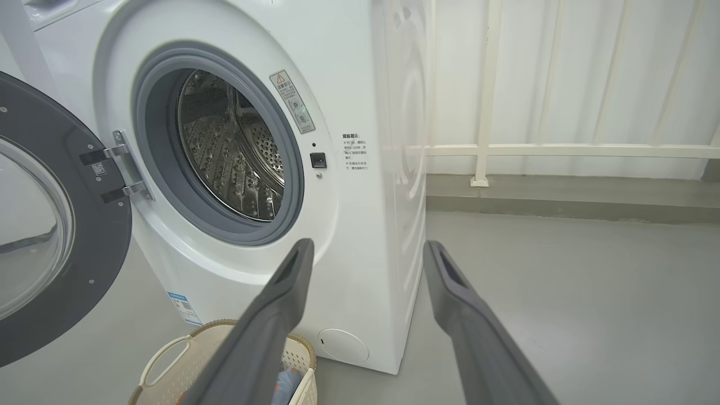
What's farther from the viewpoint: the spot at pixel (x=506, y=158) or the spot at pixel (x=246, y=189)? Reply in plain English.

I'd go with the spot at pixel (x=506, y=158).

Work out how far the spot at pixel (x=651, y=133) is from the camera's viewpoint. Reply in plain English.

Approximately 35.1 in.

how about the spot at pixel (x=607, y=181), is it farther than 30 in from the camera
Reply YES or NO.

YES.

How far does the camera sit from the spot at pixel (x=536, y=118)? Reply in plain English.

40.1 in from the camera.

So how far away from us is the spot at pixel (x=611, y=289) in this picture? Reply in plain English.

The depth is 26.6 in.

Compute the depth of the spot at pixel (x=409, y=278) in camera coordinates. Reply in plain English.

About 23.1 in from the camera.

